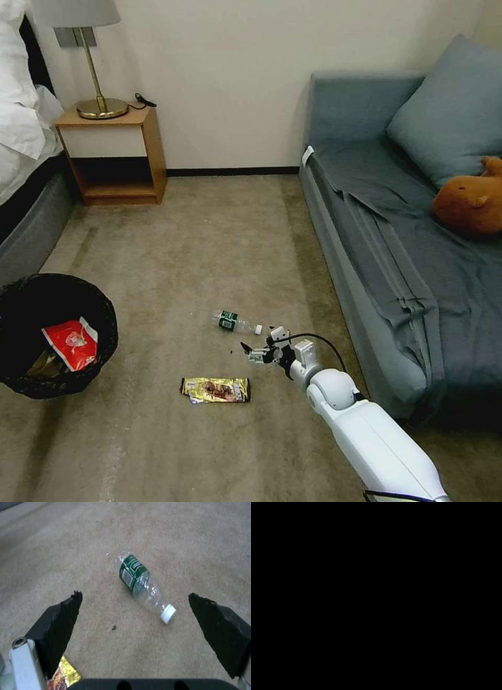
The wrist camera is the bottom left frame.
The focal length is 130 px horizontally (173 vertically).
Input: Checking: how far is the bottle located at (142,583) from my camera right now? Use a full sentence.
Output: The range from the camera to the bottle located at (142,583) is 28.9 centimetres.
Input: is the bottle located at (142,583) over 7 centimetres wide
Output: no
